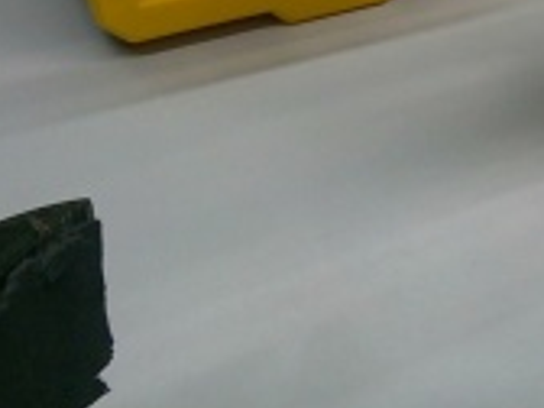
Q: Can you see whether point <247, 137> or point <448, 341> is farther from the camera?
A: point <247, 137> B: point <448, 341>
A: A
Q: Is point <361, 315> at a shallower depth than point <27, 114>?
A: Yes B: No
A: A
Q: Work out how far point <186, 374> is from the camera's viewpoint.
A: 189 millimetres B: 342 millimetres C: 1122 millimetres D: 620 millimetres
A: A
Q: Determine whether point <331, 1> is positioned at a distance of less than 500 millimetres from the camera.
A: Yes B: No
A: A
